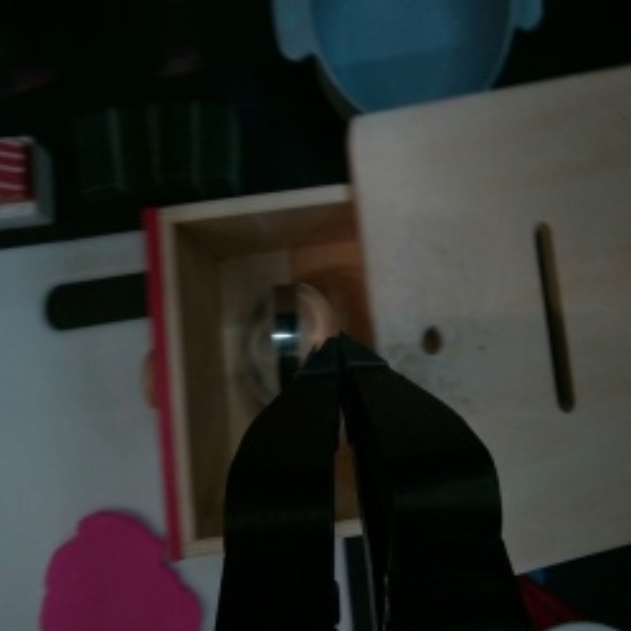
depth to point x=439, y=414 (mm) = 87
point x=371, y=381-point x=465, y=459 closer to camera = point x=465, y=459
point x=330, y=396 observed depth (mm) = 100
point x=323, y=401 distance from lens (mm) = 97
